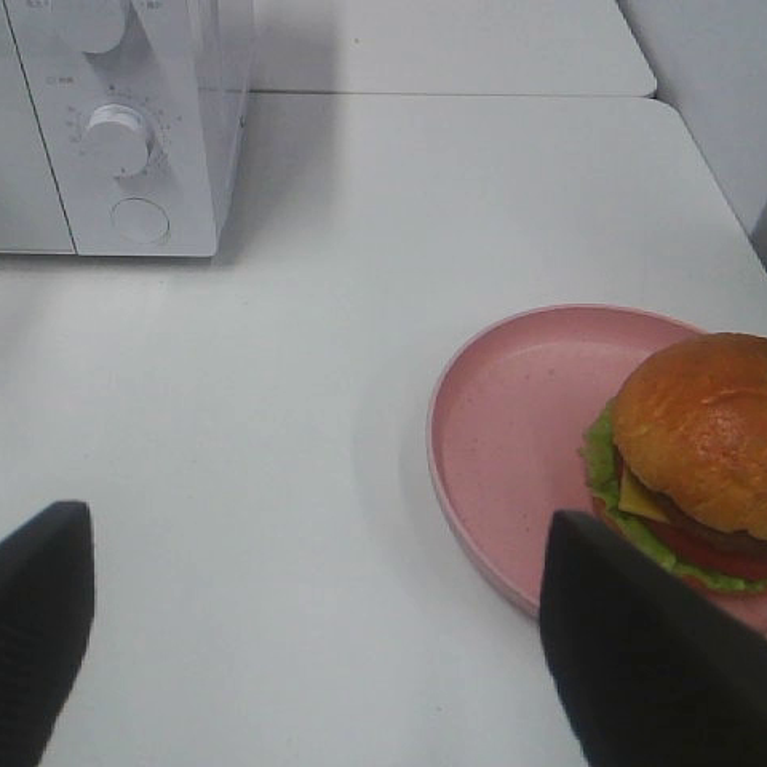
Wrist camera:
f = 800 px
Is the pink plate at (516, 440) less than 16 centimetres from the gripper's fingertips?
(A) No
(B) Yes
(A) No

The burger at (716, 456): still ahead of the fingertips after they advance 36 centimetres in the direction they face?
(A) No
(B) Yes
(A) No

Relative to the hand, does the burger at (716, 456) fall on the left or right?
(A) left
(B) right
(B) right

